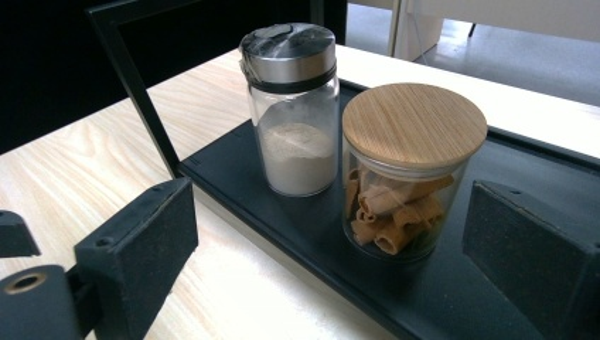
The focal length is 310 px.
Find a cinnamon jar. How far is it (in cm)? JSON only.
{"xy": [405, 170], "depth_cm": 12.8}
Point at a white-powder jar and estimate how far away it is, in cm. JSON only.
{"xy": [295, 112], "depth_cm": 17.4}
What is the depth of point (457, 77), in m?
0.363
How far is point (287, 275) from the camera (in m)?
0.189
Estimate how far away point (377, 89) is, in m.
0.160
